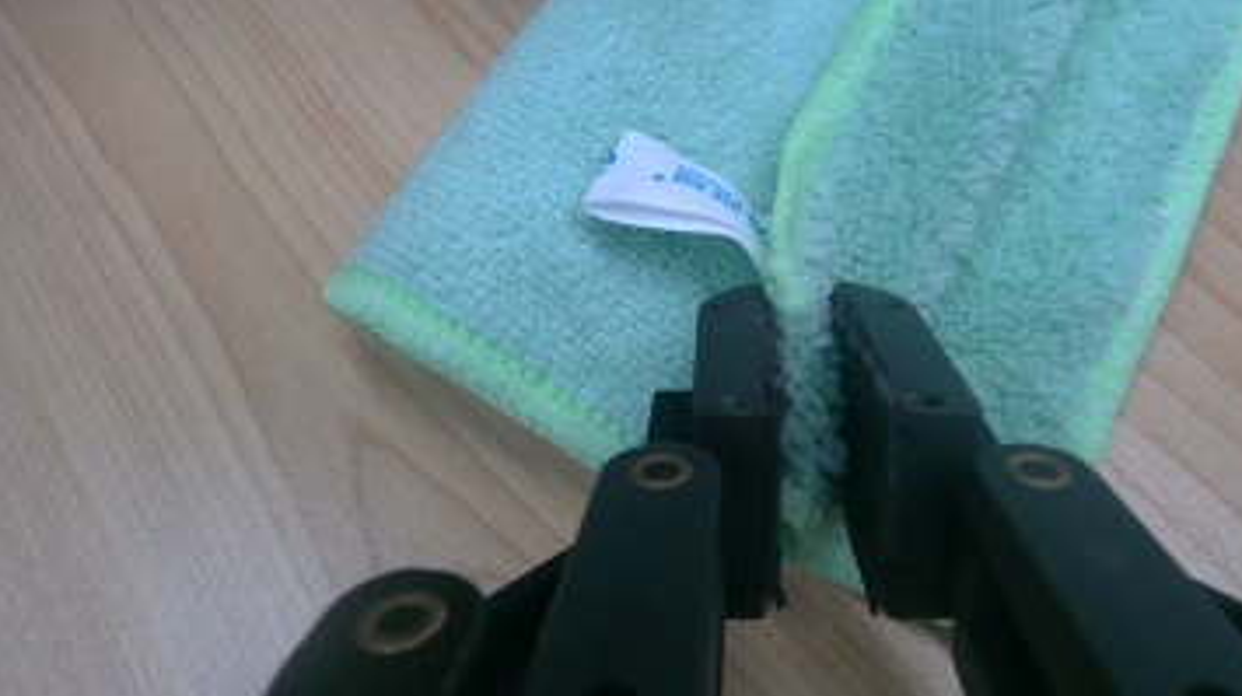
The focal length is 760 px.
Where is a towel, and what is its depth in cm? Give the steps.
Location: (949, 61)
Edge pixels: (542, 11), (1174, 270)
Span in the image = √((1174 - 542)² + (270 - 11)²) = 683 px
Real span ≈ 11.9 cm
Distance = focal length × real span / span in the image = 760 × 11.9 / 683 = 13.2 cm
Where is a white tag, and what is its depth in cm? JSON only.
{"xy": [655, 190], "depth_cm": 11.4}
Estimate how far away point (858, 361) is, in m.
0.086
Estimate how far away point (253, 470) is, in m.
0.124
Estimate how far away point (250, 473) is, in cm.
12.4
